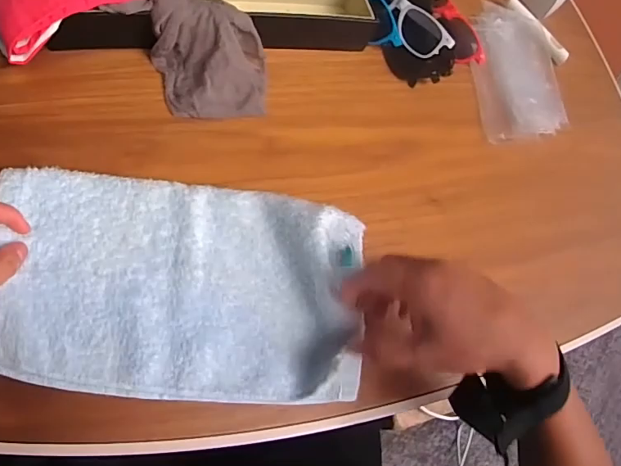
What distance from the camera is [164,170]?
405 millimetres

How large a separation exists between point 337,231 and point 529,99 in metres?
0.345

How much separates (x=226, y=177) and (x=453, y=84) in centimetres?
30.1

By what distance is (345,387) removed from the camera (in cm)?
40.4

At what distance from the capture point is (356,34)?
56.8 centimetres

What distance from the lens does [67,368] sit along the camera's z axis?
0.325 m

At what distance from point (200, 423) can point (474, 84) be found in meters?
0.465

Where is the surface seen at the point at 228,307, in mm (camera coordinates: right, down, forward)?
(-61, 57, 383)

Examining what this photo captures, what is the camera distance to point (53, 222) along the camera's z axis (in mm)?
352

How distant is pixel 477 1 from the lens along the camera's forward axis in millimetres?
637

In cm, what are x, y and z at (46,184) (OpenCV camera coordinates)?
(-20.5, -3.6, 35.5)

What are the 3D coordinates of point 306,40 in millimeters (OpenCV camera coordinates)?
(3, -219, 562)

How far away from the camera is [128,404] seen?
34.4 centimetres

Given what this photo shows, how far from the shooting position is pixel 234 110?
1.454ft

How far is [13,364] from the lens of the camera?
0.312 m
